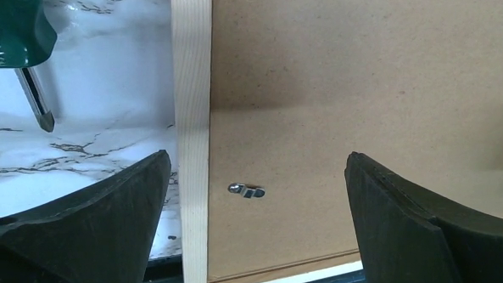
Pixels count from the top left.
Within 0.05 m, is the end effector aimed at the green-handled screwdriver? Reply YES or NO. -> NO
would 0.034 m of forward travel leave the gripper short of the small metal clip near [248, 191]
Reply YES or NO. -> NO
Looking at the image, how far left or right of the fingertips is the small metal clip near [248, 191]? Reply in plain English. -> Close to 0.009 m to the left.
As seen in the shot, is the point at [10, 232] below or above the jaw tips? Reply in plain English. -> The point at [10, 232] appears below the jaw tips in the shot.
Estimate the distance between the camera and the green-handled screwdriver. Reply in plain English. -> It's 0.108 m away.
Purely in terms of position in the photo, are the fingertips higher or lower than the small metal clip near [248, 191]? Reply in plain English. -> The fingertips are higher in the photo.
